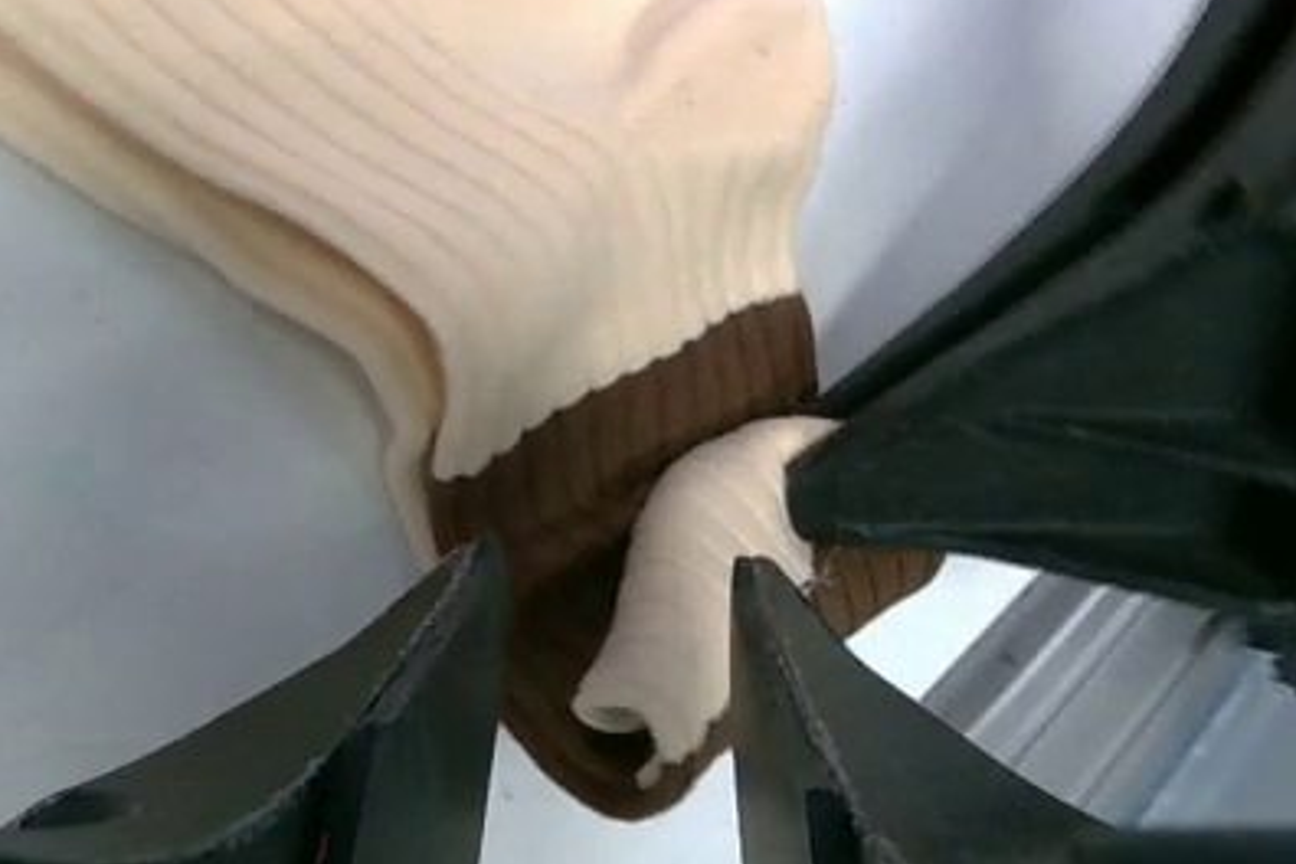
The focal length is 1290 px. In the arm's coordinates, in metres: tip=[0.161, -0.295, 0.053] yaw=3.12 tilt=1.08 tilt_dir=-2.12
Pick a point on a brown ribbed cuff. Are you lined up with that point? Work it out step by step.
Brown ribbed cuff: at (564, 492)
Where the gripper would land if lowered straight down: (416, 546)
Error right in the image ≈ 0.018 m
Error up in the image ≈ 0.007 m
Image right, in the arm's axes = (cos(yaw), sin(yaw)) = (cos(3.12), sin(3.12)) = (-1.000, 0.022)
Image up, in the arm's axes = (-sin(yaw), cos(yaw)) = (-0.022, -1.000)
Move = error right * image right + error up * image up = 0.018 * (-1.000, 0.022) + 0.007 * (-0.022, -1.000) = (-0.018, -0.007) m
Target = tip + move = (0.161, -0.295) + (-0.018, -0.007) = (0.143, -0.302) m
Distance to move = sqrt((-0.018)^2 + (-0.007)^2) = 0.019 m
Lined up (within 0.02 m)? 0.019 < 0.02, so yes
